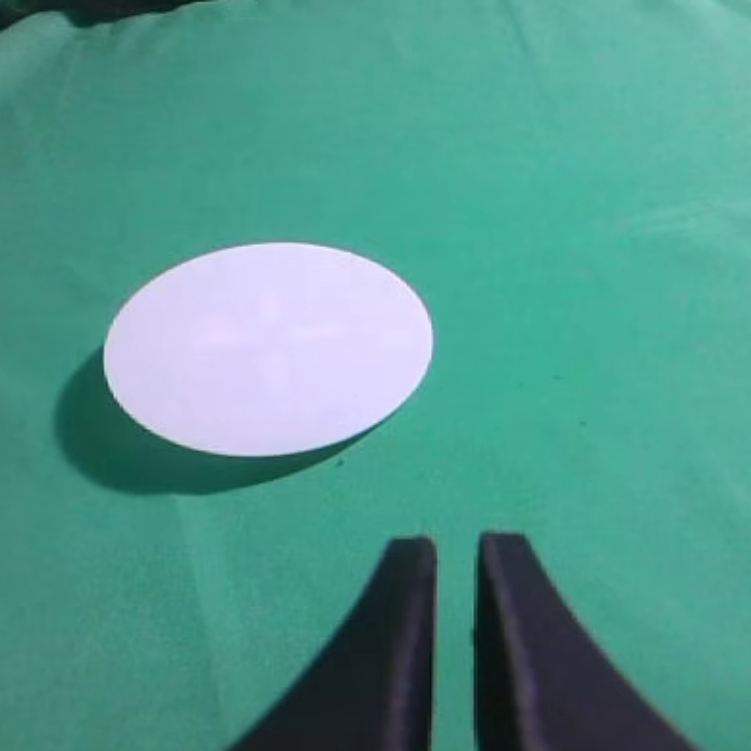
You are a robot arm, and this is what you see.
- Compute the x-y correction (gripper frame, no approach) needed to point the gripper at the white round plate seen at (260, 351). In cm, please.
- 7.0 cm to the left, then 4.9 cm down
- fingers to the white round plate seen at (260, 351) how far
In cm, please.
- 23.8 cm
